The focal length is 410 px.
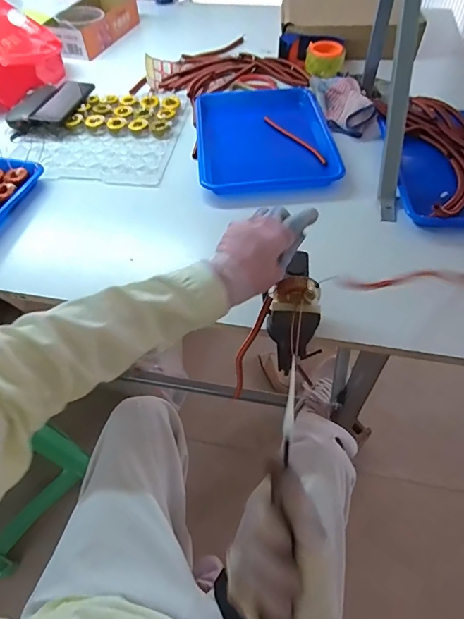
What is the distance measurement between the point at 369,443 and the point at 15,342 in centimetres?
114.5

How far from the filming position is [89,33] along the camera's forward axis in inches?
39.97

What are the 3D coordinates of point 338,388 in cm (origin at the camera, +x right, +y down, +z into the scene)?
(23.3, 17.4, 90.3)

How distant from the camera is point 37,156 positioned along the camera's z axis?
75.8 centimetres

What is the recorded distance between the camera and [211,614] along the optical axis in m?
0.473

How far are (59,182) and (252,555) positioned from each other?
68.0cm

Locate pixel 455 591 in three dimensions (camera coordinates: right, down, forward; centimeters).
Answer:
(51.5, 65.0, 94.9)

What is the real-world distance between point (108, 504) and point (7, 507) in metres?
0.540

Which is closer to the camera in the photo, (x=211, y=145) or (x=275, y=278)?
(x=275, y=278)

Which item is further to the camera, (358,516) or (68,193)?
(358,516)

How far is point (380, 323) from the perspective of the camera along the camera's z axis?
0.513 m

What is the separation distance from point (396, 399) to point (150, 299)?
103.9cm

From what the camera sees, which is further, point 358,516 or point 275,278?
point 358,516

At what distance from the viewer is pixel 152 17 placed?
4.287ft

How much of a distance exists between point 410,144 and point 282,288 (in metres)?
0.521

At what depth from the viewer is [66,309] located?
36.5 cm

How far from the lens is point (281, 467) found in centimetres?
34.7

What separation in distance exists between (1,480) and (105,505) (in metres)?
0.321

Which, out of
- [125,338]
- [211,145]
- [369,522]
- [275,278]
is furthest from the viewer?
[369,522]

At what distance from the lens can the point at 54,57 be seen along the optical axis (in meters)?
0.946

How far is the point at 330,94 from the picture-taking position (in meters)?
0.839

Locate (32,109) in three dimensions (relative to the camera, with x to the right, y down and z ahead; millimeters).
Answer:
(-422, -422, 868)

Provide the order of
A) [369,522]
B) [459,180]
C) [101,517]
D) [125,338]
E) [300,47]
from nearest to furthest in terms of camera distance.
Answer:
1. [125,338]
2. [101,517]
3. [459,180]
4. [300,47]
5. [369,522]
